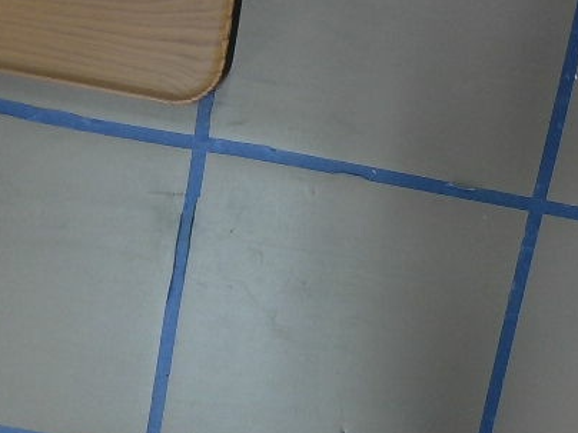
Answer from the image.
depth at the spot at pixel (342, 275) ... 18.7 inches
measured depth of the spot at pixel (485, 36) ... 17.5 inches
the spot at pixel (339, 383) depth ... 19.1 inches
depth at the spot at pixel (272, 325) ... 19.0 inches
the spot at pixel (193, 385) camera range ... 19.5 inches
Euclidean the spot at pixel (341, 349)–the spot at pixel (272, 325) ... 2.1 inches
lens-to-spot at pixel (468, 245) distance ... 18.3 inches
